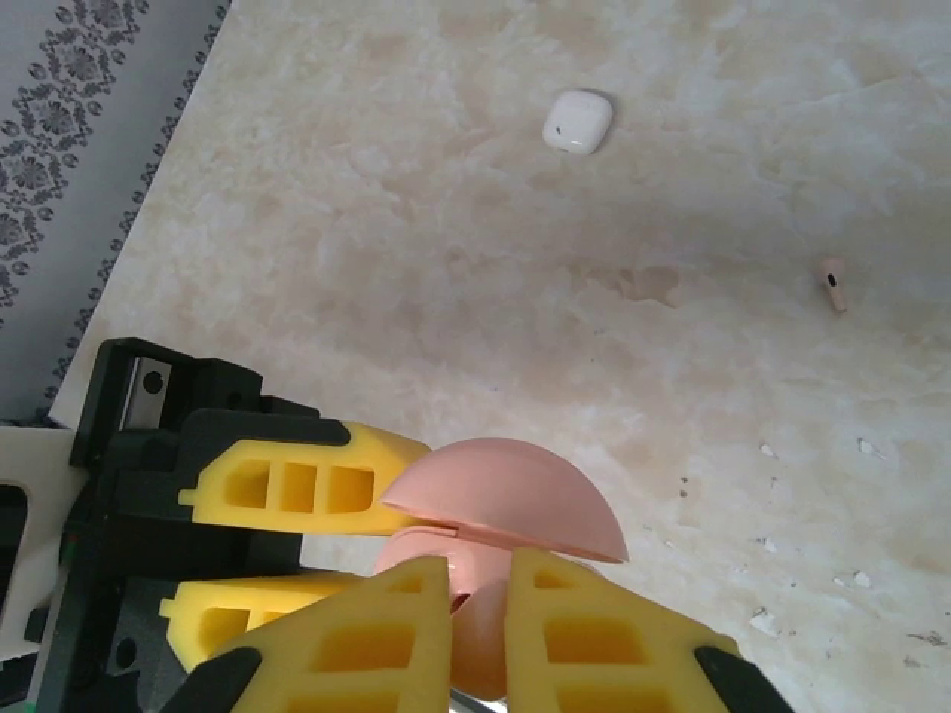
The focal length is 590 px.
gripper lateral delta to the case lid near column 513, row 490 (millimetres; use signs: + is right) ... +6
approach-axis distance from the gripper tips to the case lid near column 513, row 490 (millimetres) ... 14
